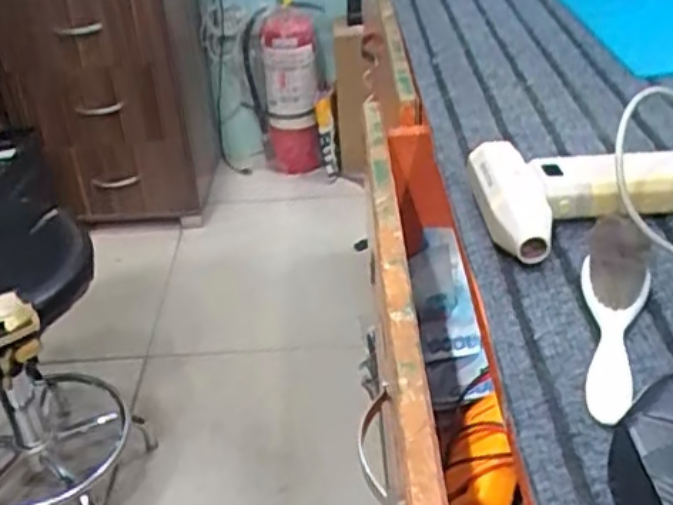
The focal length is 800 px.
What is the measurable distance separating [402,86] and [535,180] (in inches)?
10.49

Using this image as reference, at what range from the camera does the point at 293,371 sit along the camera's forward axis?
159.2 centimetres

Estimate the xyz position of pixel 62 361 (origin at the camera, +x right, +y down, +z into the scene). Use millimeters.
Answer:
(-552, 219, 1611)

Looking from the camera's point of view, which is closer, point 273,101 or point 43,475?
point 43,475

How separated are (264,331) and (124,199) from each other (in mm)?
621

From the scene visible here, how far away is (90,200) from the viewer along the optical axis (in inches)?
78.59

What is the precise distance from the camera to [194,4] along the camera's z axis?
1.974m

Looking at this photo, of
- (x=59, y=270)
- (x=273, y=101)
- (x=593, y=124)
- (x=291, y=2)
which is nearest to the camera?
(x=593, y=124)

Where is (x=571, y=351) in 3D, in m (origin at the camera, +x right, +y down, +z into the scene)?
(0.122, 0.051, 0.418)

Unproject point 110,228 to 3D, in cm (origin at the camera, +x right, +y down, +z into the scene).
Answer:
(-58.9, -6.1, 208.8)

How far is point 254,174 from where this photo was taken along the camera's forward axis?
2.263 meters

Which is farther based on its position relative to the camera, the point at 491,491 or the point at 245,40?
the point at 245,40

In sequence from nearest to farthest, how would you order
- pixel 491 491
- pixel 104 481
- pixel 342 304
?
pixel 491 491, pixel 104 481, pixel 342 304

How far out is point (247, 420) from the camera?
59.56 inches

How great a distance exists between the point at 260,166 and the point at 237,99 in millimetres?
217

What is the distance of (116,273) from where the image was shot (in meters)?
1.895

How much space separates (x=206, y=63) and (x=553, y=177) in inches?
74.23

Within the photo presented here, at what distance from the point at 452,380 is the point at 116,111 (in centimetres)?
146.3

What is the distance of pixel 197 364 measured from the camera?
1.660 metres

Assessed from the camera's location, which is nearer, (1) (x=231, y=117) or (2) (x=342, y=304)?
(2) (x=342, y=304)

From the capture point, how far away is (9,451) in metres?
1.352

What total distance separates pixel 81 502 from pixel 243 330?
0.547 m

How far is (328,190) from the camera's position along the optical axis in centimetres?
215.3
